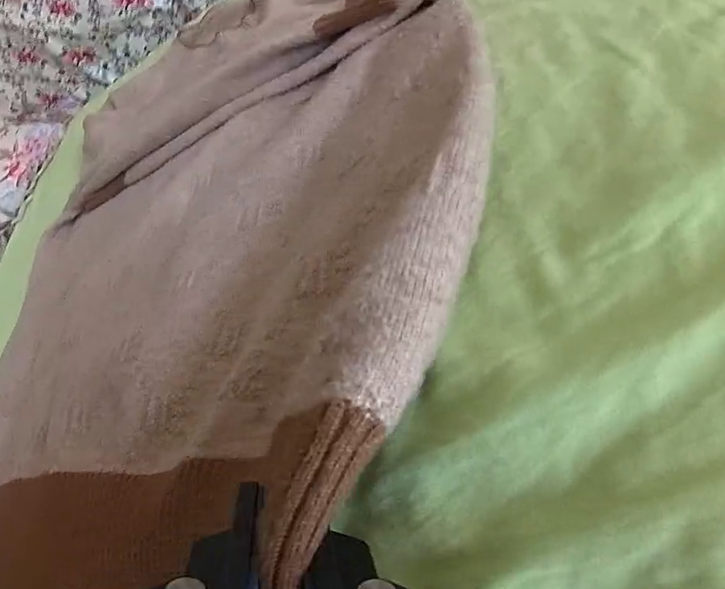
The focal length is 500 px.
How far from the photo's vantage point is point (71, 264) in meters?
0.38

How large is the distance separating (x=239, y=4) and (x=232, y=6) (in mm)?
11

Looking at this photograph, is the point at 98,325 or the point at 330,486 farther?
the point at 98,325

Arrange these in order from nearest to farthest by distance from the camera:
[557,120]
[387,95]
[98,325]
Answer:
[557,120] → [387,95] → [98,325]

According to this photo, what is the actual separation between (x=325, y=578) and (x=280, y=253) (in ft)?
0.49

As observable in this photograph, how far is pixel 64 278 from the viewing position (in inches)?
14.47

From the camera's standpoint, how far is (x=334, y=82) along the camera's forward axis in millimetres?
290

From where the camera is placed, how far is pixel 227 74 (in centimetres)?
39.8

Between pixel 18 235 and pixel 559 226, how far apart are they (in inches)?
29.18

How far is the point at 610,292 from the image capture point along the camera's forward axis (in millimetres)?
112

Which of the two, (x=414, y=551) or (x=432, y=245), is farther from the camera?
(x=432, y=245)

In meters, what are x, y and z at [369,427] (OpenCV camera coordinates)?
(0.002, 0.029, 0.105)

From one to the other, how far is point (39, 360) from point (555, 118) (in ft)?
1.16

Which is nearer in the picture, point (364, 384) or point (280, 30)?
point (364, 384)

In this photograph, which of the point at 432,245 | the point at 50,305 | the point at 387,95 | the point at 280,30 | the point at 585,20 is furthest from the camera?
the point at 280,30

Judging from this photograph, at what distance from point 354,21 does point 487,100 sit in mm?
191

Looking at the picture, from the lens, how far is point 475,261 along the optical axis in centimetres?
14.3

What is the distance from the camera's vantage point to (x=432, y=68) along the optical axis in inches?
8.81

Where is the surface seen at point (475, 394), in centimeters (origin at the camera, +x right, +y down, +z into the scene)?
(2.8, 2.4, 11.8)

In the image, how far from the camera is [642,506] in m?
0.08

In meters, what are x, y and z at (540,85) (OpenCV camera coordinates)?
(0.074, -0.084, 0.177)

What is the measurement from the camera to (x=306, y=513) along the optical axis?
0.304 feet

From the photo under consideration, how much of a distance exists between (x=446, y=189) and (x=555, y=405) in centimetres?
7.1
